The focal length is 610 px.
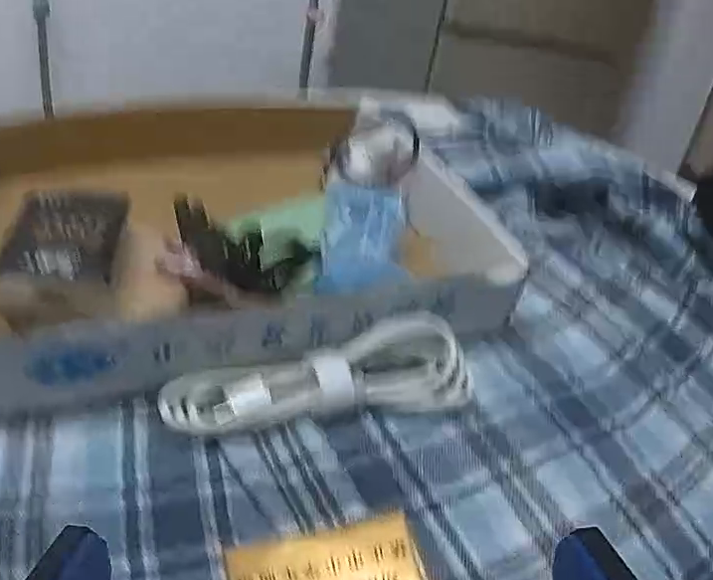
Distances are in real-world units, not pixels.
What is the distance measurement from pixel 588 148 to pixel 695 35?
1367mm

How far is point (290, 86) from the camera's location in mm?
1485

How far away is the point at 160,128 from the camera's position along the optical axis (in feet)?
1.103

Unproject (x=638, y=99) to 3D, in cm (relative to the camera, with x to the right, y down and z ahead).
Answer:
(74.5, -52.0, 144.8)

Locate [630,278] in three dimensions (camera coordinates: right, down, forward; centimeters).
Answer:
(16.9, -1.1, 35.1)

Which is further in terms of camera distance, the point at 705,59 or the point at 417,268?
the point at 705,59

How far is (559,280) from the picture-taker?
1.064 ft

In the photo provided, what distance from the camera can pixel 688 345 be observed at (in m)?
0.308

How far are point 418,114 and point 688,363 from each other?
32.7 centimetres

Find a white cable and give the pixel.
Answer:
(322,380)

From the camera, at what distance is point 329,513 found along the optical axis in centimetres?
18.6

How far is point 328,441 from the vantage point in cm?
21.3

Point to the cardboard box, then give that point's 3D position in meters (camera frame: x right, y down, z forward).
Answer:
(223,350), at (-0.047, 0.021, 0.213)

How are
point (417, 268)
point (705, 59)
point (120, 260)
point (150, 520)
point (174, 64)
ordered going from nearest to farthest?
point (150, 520) → point (120, 260) → point (417, 268) → point (174, 64) → point (705, 59)

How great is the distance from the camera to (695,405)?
269 mm

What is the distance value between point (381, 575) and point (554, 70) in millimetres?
1225

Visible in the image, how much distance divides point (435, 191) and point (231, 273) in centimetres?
13.2

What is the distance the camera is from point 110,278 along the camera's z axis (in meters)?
0.209

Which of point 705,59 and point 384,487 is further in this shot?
point 705,59
